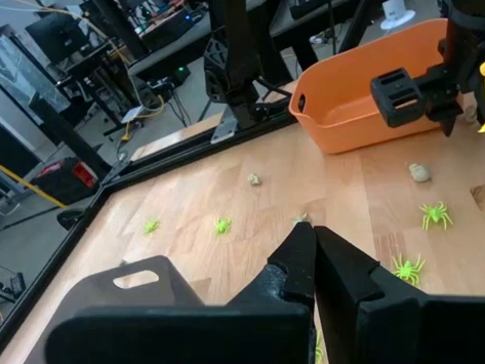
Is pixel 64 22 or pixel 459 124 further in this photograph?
pixel 64 22

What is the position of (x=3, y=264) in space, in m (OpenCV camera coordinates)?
(-2.134, 0.748, 3.178)

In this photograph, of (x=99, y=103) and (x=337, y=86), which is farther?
(x=99, y=103)

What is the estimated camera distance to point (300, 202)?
1.319ft

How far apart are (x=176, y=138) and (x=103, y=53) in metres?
3.36

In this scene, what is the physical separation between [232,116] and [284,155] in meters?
0.20

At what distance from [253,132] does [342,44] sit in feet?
0.68

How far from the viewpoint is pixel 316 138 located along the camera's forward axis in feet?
1.40

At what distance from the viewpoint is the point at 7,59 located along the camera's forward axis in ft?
11.82

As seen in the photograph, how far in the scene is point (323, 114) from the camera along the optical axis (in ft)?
1.65

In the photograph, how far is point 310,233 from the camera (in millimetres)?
94

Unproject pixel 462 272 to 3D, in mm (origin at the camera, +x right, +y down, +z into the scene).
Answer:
(170, 70, 239)

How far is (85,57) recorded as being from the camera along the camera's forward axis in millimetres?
3624

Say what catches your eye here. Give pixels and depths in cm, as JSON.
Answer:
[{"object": "orange tray", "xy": [356, 89], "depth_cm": 48.6}]

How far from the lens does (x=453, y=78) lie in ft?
0.89

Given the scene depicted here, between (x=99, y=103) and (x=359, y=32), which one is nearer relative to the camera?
(x=359, y=32)

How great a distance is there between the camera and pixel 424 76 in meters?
0.29

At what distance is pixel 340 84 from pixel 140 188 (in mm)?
436
